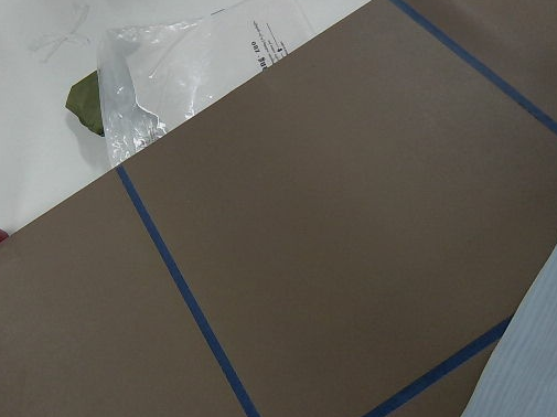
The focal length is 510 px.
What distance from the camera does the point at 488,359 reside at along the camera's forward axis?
44.1 centimetres

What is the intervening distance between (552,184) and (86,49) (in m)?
0.768

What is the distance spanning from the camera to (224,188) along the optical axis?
57.8cm

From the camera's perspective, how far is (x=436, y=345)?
454 millimetres

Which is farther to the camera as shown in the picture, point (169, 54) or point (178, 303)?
point (169, 54)

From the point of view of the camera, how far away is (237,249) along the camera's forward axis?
0.539 metres

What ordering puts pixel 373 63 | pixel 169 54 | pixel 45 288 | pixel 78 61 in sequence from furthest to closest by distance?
pixel 78 61
pixel 169 54
pixel 373 63
pixel 45 288

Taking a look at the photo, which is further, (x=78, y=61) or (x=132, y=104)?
(x=78, y=61)

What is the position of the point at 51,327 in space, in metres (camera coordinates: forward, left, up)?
(0.542, 0.247, -0.129)

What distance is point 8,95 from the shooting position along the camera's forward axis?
89.5 cm

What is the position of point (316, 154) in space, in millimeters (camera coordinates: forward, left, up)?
(573, -41, 59)

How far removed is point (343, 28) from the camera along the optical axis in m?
0.649

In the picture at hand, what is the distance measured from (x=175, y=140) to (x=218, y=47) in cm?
27.2

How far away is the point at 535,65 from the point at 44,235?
58.4 centimetres

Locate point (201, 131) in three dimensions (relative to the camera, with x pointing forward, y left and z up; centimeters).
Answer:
(62.2, 9.4, 9.3)

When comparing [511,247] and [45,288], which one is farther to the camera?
[45,288]

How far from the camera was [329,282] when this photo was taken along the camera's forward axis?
50.1 centimetres

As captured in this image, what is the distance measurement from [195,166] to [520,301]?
36.5 centimetres

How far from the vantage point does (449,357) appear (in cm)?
44.8

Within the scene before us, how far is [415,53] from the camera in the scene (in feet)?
1.993

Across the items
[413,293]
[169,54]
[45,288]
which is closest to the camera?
[413,293]

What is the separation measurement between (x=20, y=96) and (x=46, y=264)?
1.449 feet

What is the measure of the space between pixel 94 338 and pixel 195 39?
1.730ft
